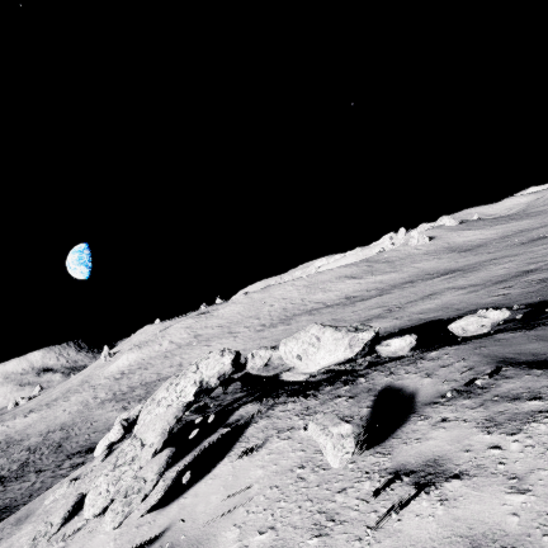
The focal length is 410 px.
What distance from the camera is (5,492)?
20.6 metres

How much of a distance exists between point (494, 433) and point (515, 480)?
611 millimetres

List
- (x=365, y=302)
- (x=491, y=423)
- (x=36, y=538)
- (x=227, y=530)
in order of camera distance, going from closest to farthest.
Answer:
(x=491, y=423), (x=227, y=530), (x=36, y=538), (x=365, y=302)

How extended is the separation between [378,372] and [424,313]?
101 feet

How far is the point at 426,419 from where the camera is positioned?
4166mm

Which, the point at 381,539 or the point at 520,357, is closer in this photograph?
the point at 381,539

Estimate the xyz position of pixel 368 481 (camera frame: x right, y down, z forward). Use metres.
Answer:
(0.82, 1.82, 3.65)

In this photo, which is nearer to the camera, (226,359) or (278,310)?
(226,359)

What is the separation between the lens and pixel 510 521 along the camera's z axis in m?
2.61

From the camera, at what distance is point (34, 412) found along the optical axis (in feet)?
224

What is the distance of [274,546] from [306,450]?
4.45ft

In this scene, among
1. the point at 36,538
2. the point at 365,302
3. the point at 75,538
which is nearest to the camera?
the point at 75,538

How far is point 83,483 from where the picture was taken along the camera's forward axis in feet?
24.3

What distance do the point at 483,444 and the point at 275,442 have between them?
266cm

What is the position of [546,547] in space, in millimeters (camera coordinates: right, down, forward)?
(1511, 1523, 2352)

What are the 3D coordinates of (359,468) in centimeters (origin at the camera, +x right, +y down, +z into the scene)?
(80, 183, 389)

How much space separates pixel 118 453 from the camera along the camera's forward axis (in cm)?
627

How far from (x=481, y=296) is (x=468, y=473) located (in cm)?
3380

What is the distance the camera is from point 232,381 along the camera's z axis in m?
13.7

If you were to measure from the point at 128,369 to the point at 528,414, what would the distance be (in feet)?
239

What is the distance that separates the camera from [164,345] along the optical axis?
74312 mm

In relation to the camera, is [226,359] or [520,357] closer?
[520,357]

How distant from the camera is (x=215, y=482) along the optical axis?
16.4 ft
